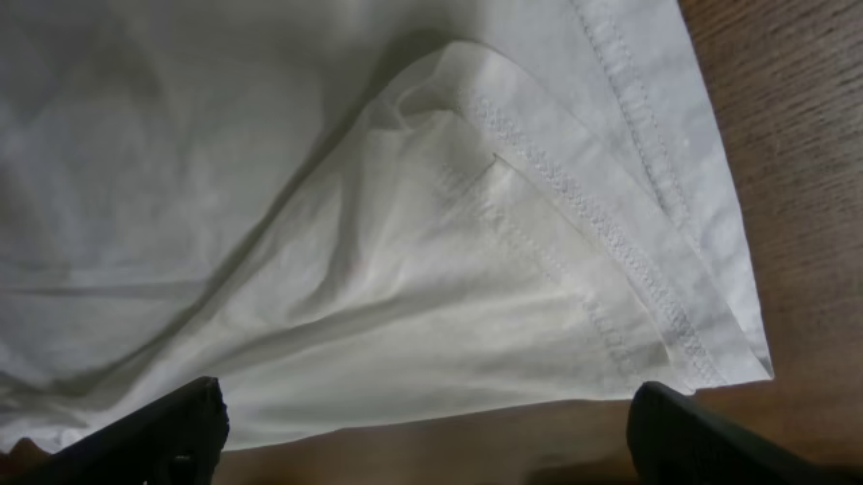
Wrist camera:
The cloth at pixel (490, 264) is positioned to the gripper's right.
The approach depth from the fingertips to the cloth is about 74 mm.
